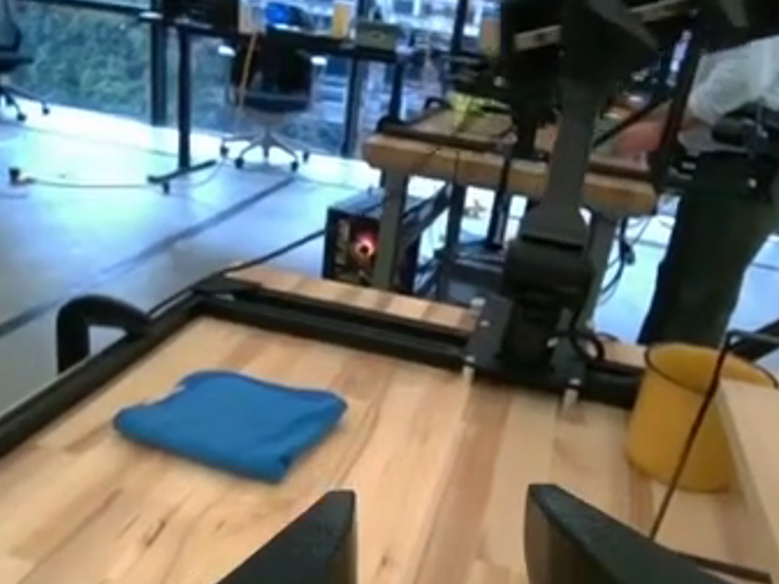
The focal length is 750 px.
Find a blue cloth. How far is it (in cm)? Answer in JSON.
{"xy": [239, 425], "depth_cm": 62.7}
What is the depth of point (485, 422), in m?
0.71
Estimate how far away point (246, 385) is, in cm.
68.7
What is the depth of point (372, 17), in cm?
402.8
